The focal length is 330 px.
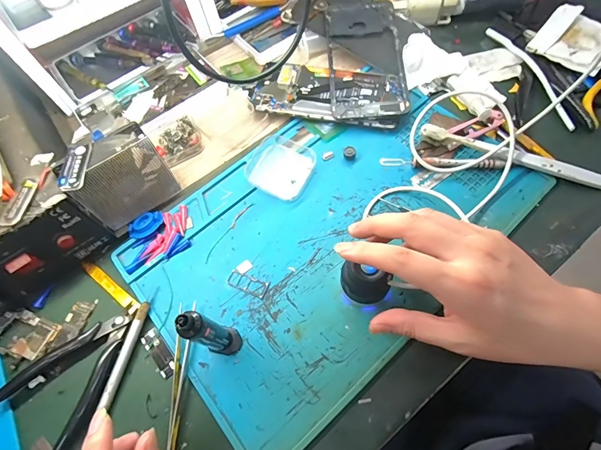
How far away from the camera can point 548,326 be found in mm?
203

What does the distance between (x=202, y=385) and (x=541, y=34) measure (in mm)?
539

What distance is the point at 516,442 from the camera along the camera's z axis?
1.257ft

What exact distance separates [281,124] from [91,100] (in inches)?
10.03

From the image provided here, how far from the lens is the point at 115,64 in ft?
1.444

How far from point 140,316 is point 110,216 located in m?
0.103

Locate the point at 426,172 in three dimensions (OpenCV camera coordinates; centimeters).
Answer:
(13.0, -5.5, 34.4)

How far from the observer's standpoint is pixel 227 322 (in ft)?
0.972

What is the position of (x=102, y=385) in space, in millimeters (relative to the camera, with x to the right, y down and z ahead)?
(-165, 133, 277)

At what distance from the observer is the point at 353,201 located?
0.341m

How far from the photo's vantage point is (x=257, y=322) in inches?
11.62

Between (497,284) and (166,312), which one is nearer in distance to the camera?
(497,284)

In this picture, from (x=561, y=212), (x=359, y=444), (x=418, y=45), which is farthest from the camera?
(x=418, y=45)

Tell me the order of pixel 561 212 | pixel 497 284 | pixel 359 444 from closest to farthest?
pixel 497 284 < pixel 359 444 < pixel 561 212

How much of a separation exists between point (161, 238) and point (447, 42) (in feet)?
1.445

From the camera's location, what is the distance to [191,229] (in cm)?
33.7

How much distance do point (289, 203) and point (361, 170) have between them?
0.279 ft

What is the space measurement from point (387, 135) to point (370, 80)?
7.3cm

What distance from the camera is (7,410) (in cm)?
27.7

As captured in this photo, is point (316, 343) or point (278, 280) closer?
point (316, 343)

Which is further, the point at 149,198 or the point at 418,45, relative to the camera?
the point at 418,45

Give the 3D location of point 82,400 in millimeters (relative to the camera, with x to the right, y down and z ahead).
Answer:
(-179, 143, 273)

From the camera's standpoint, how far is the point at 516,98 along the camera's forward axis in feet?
1.232
